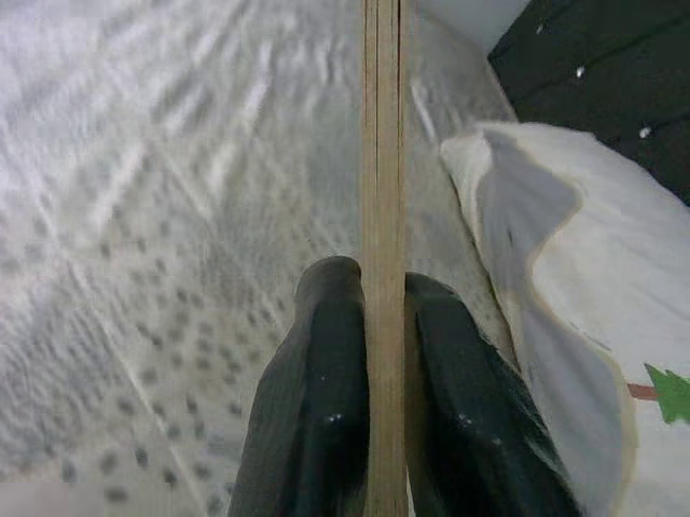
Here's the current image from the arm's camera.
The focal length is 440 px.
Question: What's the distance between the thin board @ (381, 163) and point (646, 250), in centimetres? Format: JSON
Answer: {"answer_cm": 40.8}

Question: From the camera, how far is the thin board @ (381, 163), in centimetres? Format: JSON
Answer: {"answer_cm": 8.6}

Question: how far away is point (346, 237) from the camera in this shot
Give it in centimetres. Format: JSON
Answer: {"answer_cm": 41.6}

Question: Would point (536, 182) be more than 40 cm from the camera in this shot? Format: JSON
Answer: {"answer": true}

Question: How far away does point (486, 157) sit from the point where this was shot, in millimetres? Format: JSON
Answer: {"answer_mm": 567}

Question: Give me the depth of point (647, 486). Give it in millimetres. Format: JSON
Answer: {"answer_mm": 287}

